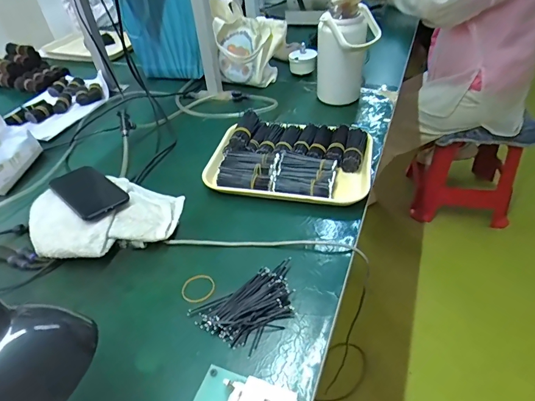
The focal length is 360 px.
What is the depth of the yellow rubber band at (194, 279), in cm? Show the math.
Edge pixels: (181, 288), (215, 288)
True size ≈ 4.8 cm
Apparent size = 215 − 181 = 34 px
Depth = focal length × true size ÷ apparent size = 360 × 4.8 ÷ 34 = 50.8 cm
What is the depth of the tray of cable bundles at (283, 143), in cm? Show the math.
Edge pixels: (204, 167), (370, 188)
True size ≈ 31.4 cm
Apparent size = √((370 − 204)² + (188 − 167)²) = 167 px
Depth = focal length × true size ÷ apparent size = 360 × 31.4 ÷ 167 = 67.7 cm
